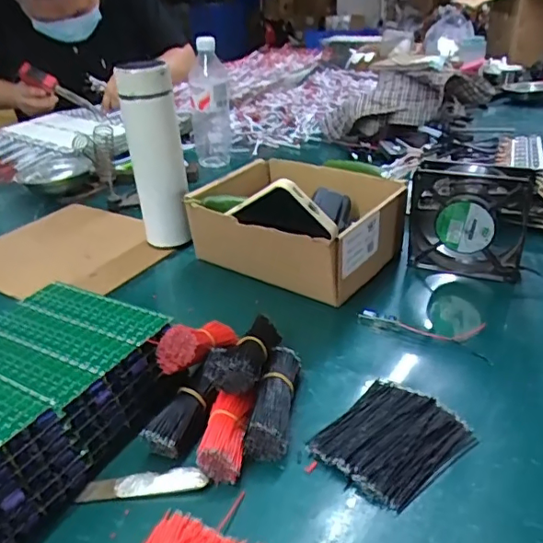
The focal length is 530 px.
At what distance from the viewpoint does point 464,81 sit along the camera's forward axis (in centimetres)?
97.4

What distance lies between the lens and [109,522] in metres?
0.356

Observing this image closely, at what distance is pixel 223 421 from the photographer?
0.396 metres

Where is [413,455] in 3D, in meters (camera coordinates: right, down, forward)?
(0.101, 0.131, 0.380)

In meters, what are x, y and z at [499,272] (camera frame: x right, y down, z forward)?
(0.248, 0.002, 0.582)

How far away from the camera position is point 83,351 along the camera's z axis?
0.421m

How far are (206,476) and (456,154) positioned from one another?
1.998ft

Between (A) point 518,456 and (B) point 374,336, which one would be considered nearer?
(A) point 518,456

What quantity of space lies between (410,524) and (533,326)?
10.18 inches

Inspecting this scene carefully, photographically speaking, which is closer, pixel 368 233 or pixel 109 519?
pixel 109 519

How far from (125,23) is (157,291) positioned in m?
0.978

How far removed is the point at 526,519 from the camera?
339 millimetres

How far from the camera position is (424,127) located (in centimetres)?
94.7

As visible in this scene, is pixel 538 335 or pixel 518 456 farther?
pixel 538 335

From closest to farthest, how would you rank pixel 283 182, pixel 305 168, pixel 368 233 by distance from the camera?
pixel 283 182, pixel 368 233, pixel 305 168

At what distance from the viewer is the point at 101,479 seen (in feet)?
1.278

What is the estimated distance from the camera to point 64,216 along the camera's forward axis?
2.650ft

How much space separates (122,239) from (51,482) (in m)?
0.409

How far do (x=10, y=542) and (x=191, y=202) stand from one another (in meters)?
0.387

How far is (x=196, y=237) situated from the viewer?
2.123 ft

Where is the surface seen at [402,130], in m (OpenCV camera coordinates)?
(0.239, -0.257, 0.972)

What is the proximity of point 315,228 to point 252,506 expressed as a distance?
10.32 inches

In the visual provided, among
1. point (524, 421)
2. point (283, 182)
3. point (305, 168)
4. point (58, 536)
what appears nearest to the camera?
point (58, 536)
